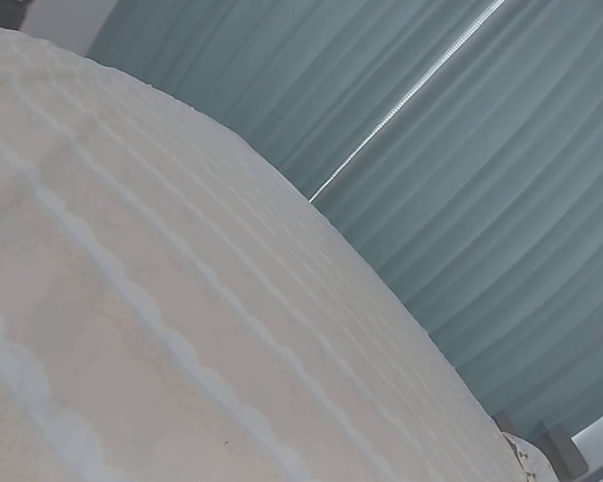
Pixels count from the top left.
distance camera to point (447, 398): 61.2 centimetres.
point (163, 234) depth value: 22.5 centimetres.
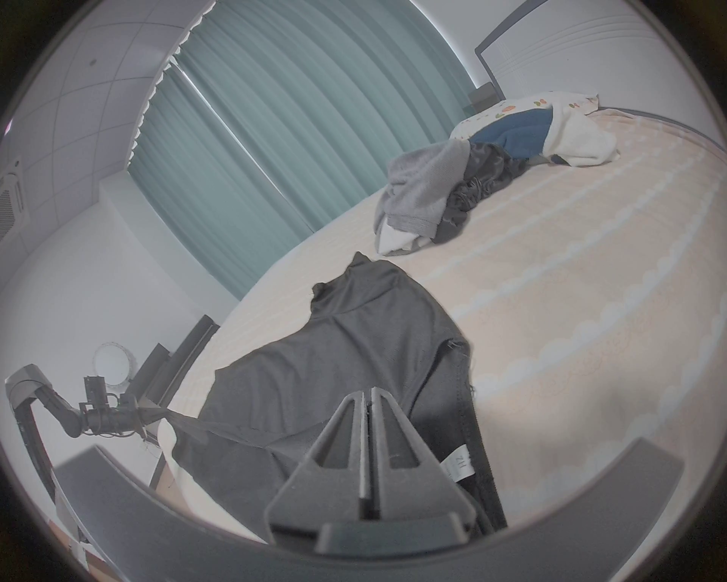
distance camera to point (308, 156): 128.8 centimetres.
point (472, 267) depth value: 20.9 centimetres.
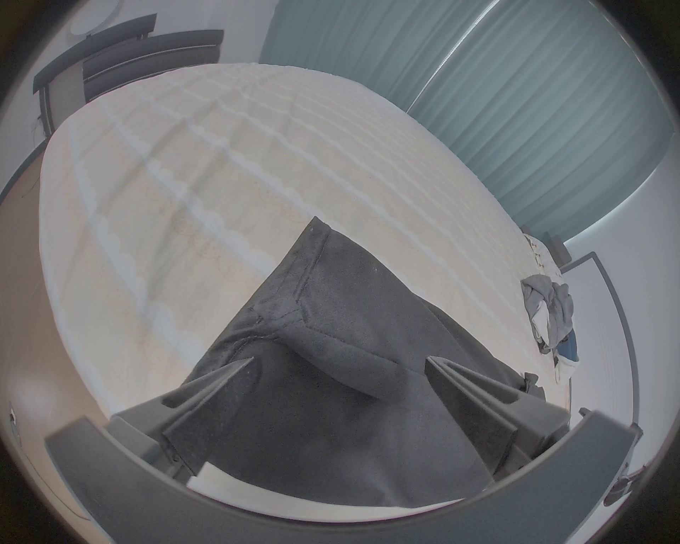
distance camera to point (244, 222): 14.4 centimetres.
point (417, 279) depth value: 20.2 centimetres.
